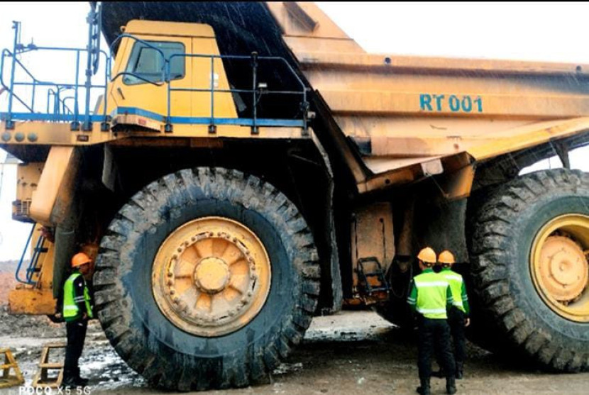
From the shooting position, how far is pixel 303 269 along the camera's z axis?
4.36 meters

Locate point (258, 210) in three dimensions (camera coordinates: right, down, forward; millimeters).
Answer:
(-324, 116, 4391)

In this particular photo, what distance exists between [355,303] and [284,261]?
1406 millimetres

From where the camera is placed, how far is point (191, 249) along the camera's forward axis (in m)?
4.33

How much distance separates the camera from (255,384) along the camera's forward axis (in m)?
4.27

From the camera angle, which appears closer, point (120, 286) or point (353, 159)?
point (120, 286)

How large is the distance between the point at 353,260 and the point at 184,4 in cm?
323

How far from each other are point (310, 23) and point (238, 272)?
2.50 metres

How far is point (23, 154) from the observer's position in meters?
4.41

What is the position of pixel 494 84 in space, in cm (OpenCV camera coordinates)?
(214, -120, 516)

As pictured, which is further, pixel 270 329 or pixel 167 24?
pixel 167 24

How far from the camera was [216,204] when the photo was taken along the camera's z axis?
4.32 meters

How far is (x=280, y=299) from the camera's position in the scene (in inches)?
170

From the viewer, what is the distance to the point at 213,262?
14.0ft

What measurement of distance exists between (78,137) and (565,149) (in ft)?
16.6

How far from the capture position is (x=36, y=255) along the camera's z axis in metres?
4.70

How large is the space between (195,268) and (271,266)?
0.67 m

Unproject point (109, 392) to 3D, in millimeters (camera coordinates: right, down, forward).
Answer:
(-1628, 1718, 4270)

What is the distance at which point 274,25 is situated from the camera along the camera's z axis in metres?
4.72

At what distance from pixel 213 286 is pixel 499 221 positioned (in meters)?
2.86
